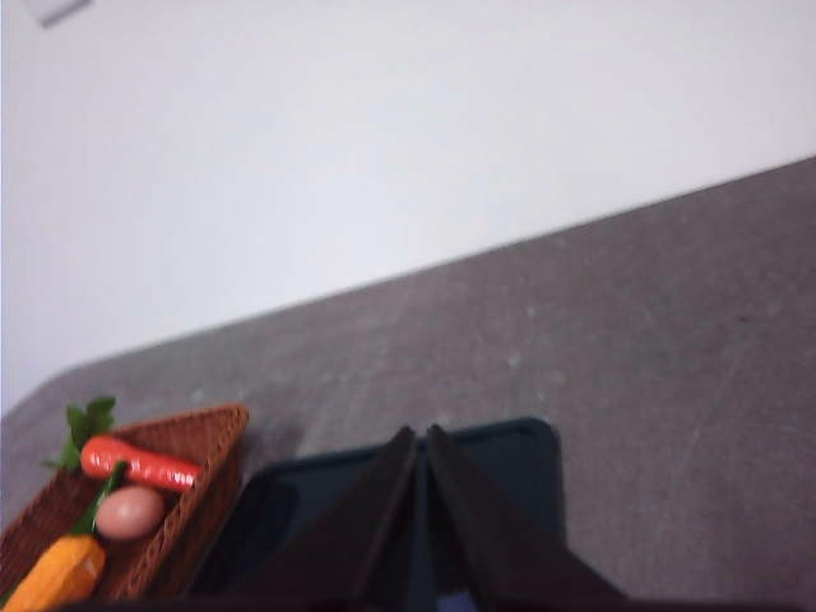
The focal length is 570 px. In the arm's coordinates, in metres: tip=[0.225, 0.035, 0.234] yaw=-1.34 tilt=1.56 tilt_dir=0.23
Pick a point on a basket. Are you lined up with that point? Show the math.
Basket: at (193, 491)
Spot straight below the gripper: below the image
Offset right in the image ≈ -0.238 m
Offset up in the image ≈ 0.246 m
Image right, in the arm's axes = (cos(yaw), sin(yaw)) = (cos(-1.34), sin(-1.34)) = (0.229, -0.973)
Image up, in the arm's axes = (-sin(yaw), cos(yaw)) = (0.973, 0.229)
Move = offset right × image right + offset up × image up = -0.238 × (0.229, -0.973) + 0.246 × (0.973, 0.229) = (0.185, 0.288) m
Goal = tip + move = (0.225, 0.035) + (0.185, 0.288) = (0.410, 0.323) m
Length of the move = √(0.185² + 0.288²) = 0.342 m
Lined up (within 0.02 m)? 0.342 ≥ 0.02, so no
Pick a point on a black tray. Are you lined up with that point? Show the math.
Black tray: at (511, 473)
Spot straight below the gripper: below the image
Offset right in the image ≈ -0.013 m
Offset up in the image ≈ 0.233 m
Image right, in the arm's axes = (cos(yaw), sin(yaw)) = (cos(-1.34), sin(-1.34)) = (0.229, -0.973)
Image up, in the arm's axes = (-sin(yaw), cos(yaw)) = (0.973, 0.229)
Move = offset right × image right + offset up × image up = -0.013 × (0.229, -0.973) + 0.233 × (0.973, 0.229) = (0.224, 0.066) m
Goal = tip + move = (0.225, 0.035) + (0.224, 0.066) = (0.449, 0.101) m
Length of the move = √(0.224² + 0.066²) = 0.234 m
Lined up (within 0.02 m)? 0.234 ≥ 0.02, so no
